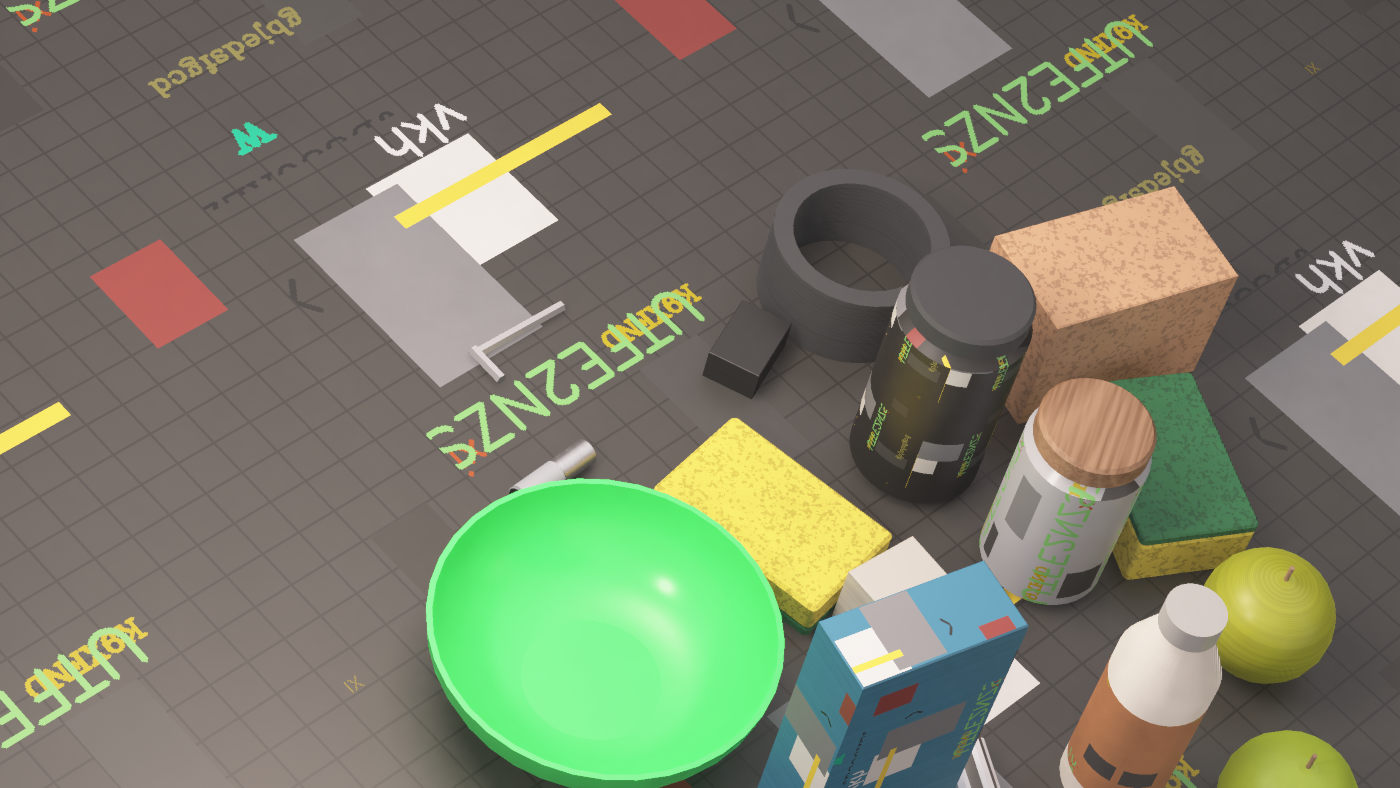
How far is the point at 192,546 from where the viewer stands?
1.669 meters

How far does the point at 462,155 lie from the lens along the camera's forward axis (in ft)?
6.107

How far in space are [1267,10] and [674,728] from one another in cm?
67.1

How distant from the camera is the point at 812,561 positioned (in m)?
1.702

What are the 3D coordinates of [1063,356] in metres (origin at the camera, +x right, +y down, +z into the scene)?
(0.191, -0.020, 1.777)

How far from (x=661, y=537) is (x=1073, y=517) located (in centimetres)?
20.5

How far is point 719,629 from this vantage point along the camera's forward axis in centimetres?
167.2

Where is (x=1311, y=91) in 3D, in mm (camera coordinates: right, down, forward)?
(365, -181, 2017)

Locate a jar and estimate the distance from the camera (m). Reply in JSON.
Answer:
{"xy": [943, 374], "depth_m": 1.680}

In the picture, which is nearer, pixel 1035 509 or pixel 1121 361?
pixel 1035 509

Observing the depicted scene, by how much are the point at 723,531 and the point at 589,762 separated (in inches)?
5.28

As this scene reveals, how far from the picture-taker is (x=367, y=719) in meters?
1.625

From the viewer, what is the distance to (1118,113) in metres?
1.975

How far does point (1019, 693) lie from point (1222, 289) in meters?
0.257

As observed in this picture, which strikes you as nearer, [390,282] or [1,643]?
[1,643]

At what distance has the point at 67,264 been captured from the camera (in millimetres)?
1764

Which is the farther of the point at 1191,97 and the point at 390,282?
the point at 1191,97

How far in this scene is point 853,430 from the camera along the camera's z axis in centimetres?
177.0
